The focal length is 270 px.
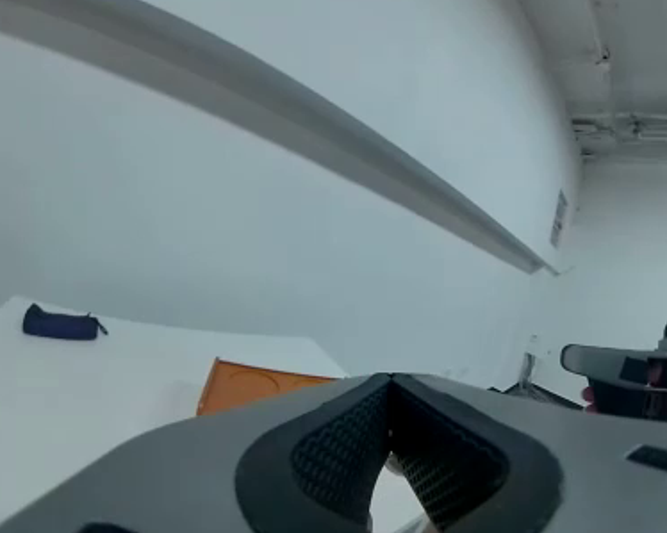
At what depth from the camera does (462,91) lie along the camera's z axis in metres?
0.992

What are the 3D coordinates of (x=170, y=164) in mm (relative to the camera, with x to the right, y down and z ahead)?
(-476, -278, 707)

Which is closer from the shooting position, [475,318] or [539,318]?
[475,318]

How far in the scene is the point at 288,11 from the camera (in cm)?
58.4

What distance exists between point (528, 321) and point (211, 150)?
3.021 meters

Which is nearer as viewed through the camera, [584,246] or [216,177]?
[216,177]

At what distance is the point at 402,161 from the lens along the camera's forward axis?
1.022 m

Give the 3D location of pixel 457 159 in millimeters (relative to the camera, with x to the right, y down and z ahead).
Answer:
(550, -486, 1069)

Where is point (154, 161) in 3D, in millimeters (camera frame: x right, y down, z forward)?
(-515, -282, 682)

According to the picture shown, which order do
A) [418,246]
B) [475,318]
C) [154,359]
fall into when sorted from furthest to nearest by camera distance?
[475,318] → [418,246] → [154,359]

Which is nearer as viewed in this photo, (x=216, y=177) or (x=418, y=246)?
(x=216, y=177)

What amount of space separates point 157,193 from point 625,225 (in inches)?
149.51

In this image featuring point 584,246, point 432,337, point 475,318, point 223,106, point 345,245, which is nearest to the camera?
point 223,106

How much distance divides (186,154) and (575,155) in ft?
11.225

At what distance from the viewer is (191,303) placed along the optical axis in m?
0.835

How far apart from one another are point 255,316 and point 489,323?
180.5cm

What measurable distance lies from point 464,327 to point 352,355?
0.939m

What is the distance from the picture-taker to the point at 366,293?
1.181 metres

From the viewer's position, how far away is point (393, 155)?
0.999m

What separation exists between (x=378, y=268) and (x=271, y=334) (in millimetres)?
525

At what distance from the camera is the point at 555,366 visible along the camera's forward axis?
2.260 meters

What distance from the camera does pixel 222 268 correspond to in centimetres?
85.6

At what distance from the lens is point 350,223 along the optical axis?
1.055 metres
